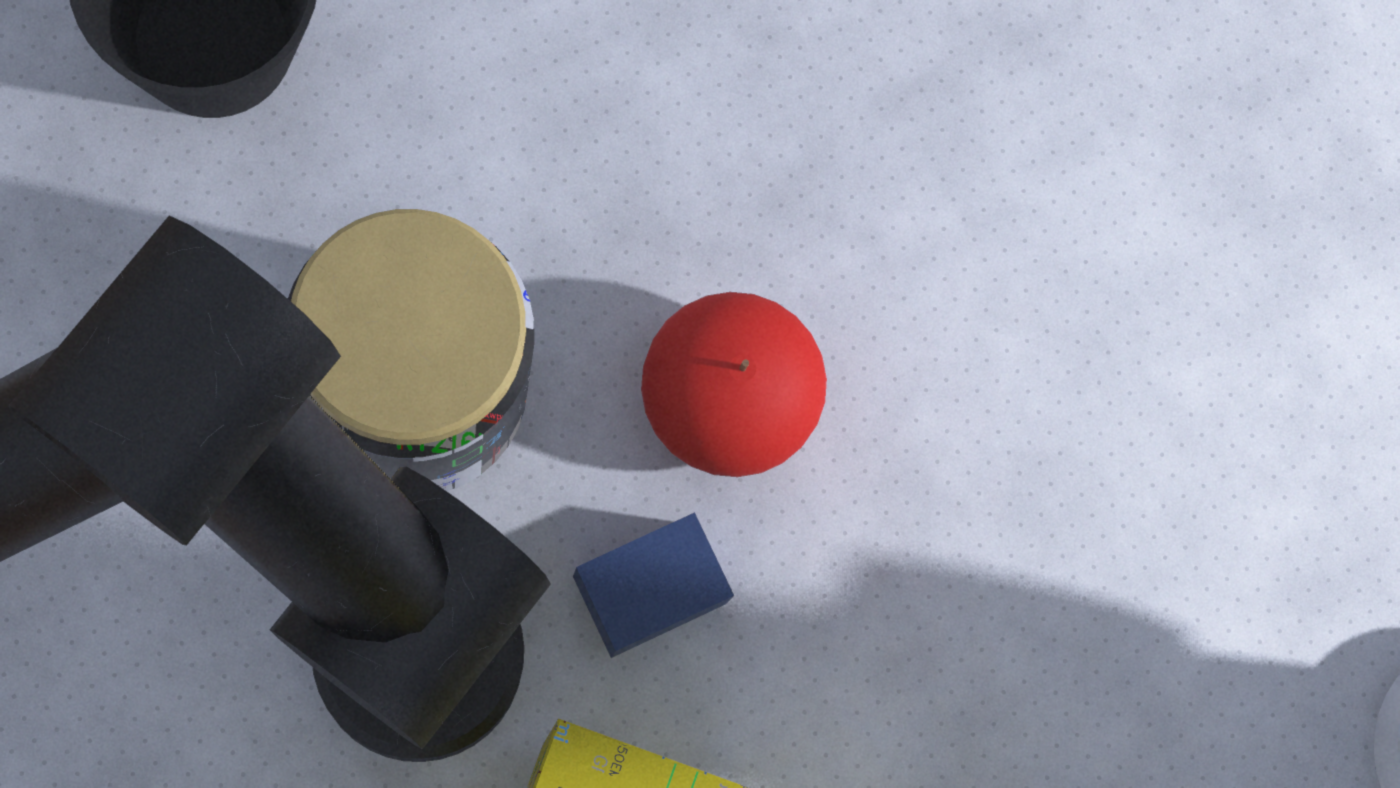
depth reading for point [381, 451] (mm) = 928
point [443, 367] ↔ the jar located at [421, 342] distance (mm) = 11
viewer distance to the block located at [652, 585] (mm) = 997
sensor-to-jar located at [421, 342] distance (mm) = 917
